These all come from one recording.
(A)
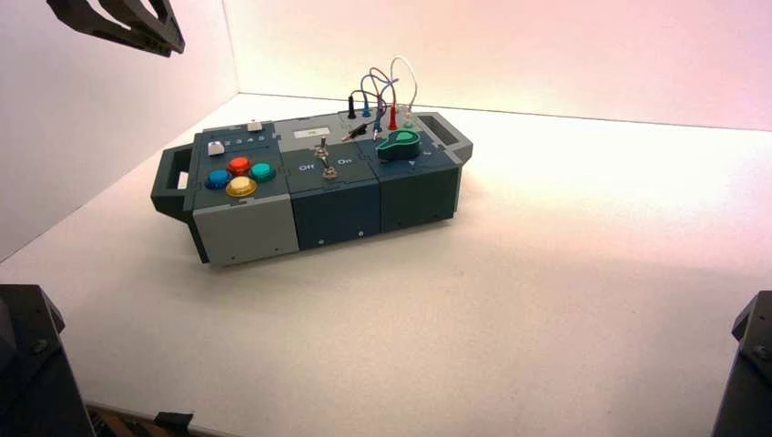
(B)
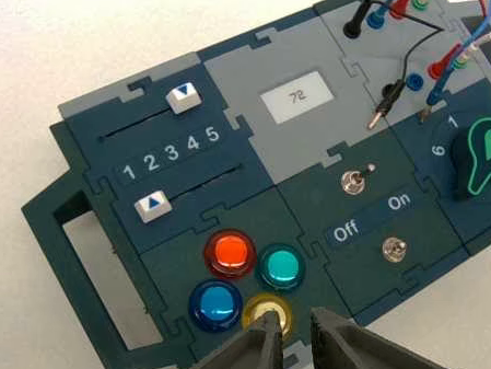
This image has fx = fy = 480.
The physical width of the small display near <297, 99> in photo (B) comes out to 1.0 in.
